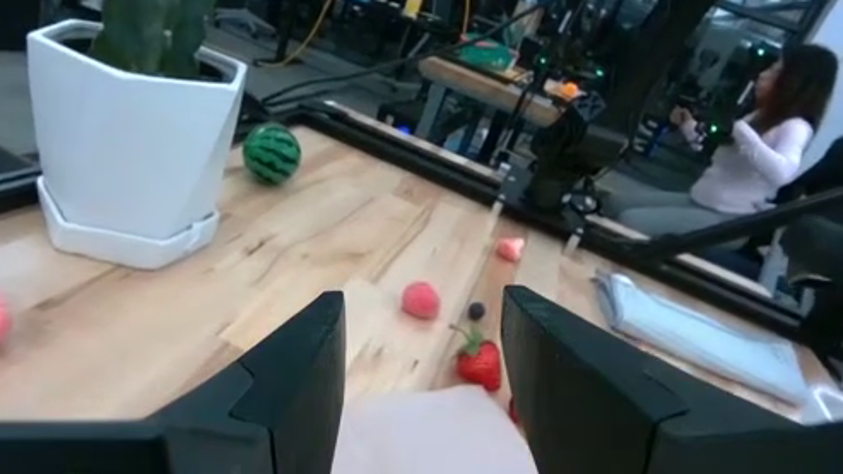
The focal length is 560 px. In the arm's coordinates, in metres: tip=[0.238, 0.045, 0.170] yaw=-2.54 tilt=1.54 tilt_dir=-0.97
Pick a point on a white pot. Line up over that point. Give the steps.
White pot: pixel (134, 132)
Where the gripper would land: below the picture
Gap right in the picture ~ -0.142 m
Gap up in the picture ~ 0.242 m
Picture right, in the arm's axes = (cos(yaw), sin(yaw)) = (cos(-2.54), sin(-2.54)) = (-0.824, -0.566)
Picture up, in the arm's axes = (-sin(yaw), cos(yaw)) = (0.566, -0.824)
Move = gap right * picture right + gap up * picture up = -0.142 * (-0.824, -0.566) + 0.242 * (0.566, -0.824) = (0.254, -0.119) m
New position = tip + move = (0.238, 0.045) + (0.254, -0.119) = (0.492, -0.074) m
Distance to move = sqrt(0.254**2 + (-0.119)**2) = 0.280 m
Lined up to begin with (within 0.02 m)? 0.280 >= 0.02, so no
